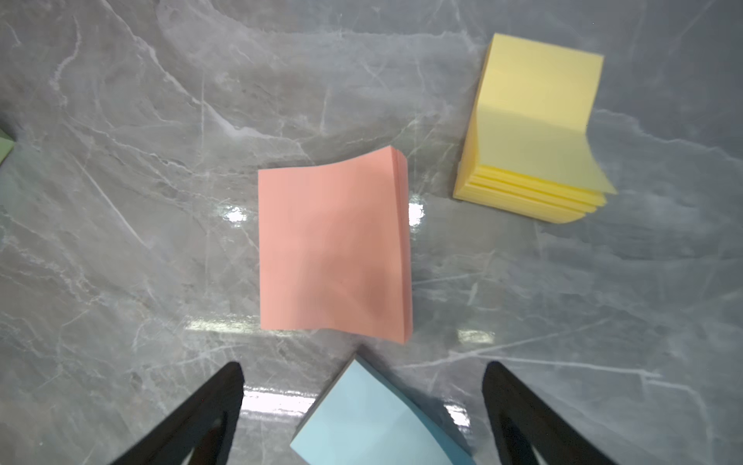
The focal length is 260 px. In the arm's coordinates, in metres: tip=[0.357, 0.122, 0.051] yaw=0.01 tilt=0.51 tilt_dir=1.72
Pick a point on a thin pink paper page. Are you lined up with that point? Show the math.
Thin pink paper page: at (334, 252)
Going straight down, the gripper lands at: (371, 334)
Error right in the image ≈ -0.019 m
Error up in the image ≈ 0.040 m
Image right, in the arm's axes = (cos(yaw), sin(yaw)) = (cos(0.01), sin(0.01)) = (1.000, 0.010)
Image up, in the arm's axes = (-sin(yaw), cos(yaw)) = (-0.010, 1.000)
Move = error right · image right + error up · image up = -0.019 · (1.000, 0.010) + 0.040 · (-0.010, 1.000) = (-0.019, 0.040) m
New position = tip + move = (0.357, 0.122) + (-0.019, 0.040) = (0.338, 0.162) m
Distance to move = √((-0.019)² + 0.040²) = 0.044 m
Lined up (within 0.02 m)? 0.044 ≥ 0.02, so no
